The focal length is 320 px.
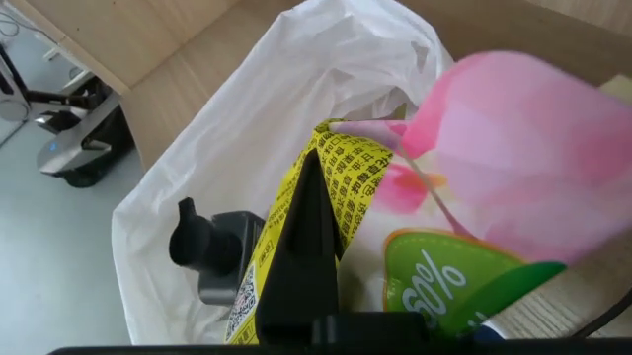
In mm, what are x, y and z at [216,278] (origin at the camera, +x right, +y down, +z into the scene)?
(-62, 65, 202)

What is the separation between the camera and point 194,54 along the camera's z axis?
20.84 inches

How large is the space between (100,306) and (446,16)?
4.990 feet

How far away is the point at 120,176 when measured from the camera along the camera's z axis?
5.272ft

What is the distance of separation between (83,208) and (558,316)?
1894 millimetres

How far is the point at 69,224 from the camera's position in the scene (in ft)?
5.09

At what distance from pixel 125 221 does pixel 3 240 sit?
2.03m

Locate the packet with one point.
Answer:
(513, 147)

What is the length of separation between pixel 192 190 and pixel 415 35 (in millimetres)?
218

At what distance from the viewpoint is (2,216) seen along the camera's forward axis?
176.3 cm

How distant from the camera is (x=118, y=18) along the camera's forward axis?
1.570ft

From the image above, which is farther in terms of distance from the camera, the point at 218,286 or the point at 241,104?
the point at 241,104

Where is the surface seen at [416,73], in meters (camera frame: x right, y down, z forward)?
(0.083, -0.084, 0.261)

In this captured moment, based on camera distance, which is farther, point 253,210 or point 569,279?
point 253,210

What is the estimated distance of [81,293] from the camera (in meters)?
1.32

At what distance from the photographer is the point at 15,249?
158.6 cm

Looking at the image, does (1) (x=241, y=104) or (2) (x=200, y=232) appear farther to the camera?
(1) (x=241, y=104)

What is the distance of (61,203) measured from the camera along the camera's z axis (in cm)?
165.2
